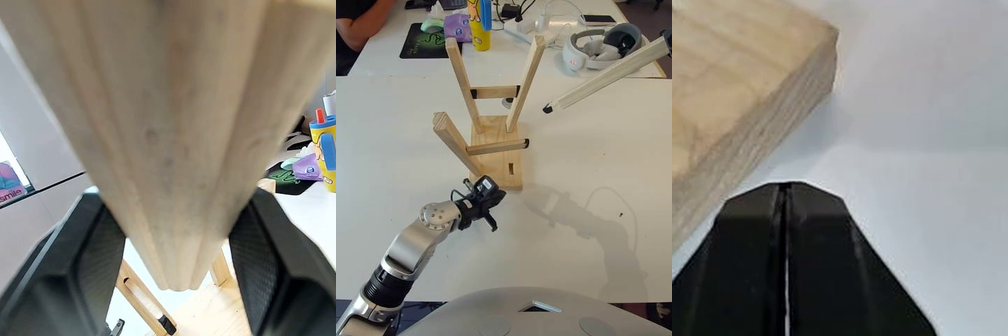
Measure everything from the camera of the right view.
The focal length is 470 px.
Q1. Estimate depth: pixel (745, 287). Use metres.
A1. 0.064 metres or so.

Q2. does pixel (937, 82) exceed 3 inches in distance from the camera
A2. Yes.

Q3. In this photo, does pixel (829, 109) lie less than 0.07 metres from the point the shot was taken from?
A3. No.

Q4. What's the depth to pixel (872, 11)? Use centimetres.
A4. 16.5 centimetres from the camera.

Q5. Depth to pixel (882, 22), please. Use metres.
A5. About 0.163 metres from the camera.

